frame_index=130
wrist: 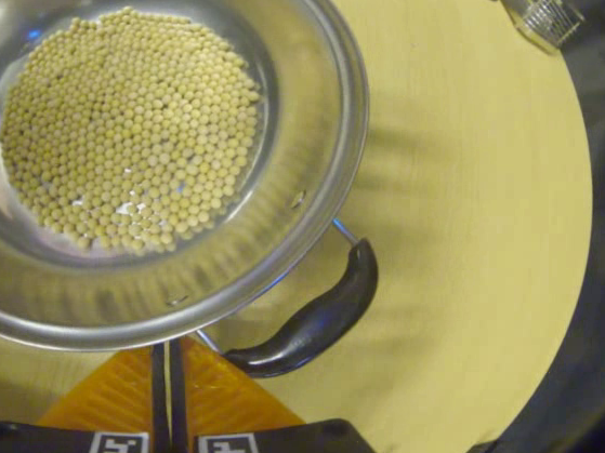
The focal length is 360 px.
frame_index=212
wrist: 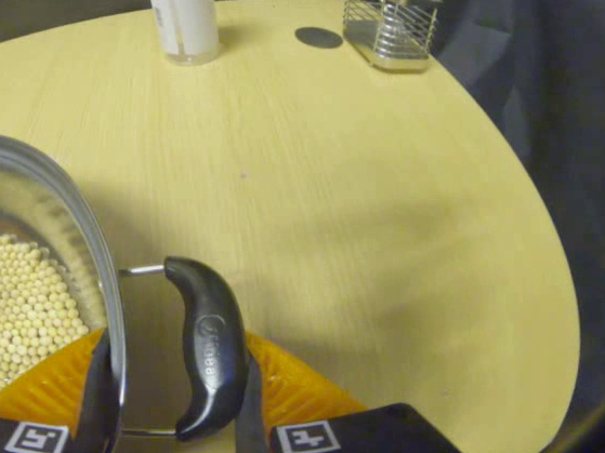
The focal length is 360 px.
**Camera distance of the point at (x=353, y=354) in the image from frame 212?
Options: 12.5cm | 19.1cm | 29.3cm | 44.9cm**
19.1cm

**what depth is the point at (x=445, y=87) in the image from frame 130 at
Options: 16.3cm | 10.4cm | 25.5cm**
25.5cm

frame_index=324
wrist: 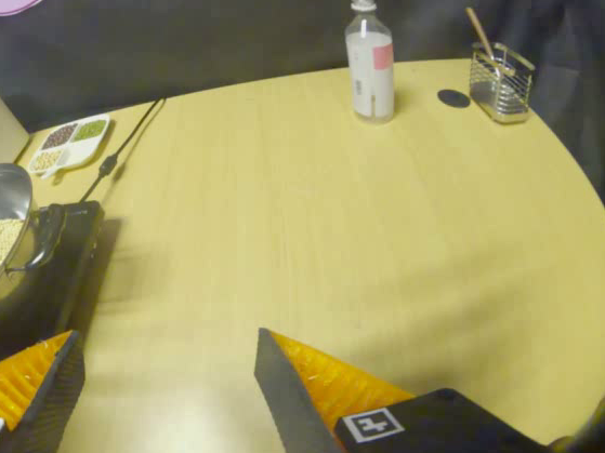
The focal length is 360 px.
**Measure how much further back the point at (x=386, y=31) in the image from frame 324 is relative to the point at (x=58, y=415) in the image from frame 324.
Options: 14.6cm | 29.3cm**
29.3cm

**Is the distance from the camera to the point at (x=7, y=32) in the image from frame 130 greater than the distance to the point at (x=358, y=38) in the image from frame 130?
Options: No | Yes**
No

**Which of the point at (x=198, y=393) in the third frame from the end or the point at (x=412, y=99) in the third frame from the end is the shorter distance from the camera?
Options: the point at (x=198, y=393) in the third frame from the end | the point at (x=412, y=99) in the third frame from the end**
the point at (x=198, y=393) in the third frame from the end

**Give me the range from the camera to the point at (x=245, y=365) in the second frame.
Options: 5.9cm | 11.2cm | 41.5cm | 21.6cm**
11.2cm

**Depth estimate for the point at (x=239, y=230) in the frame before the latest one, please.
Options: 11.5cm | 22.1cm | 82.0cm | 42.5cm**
22.1cm

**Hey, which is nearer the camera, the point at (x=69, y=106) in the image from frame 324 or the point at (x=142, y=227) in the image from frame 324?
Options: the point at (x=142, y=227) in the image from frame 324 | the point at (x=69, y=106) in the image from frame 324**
the point at (x=142, y=227) in the image from frame 324

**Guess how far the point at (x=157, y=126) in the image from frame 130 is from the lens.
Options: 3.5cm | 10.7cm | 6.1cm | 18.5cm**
18.5cm

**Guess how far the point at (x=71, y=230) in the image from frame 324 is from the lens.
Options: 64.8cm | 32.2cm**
32.2cm

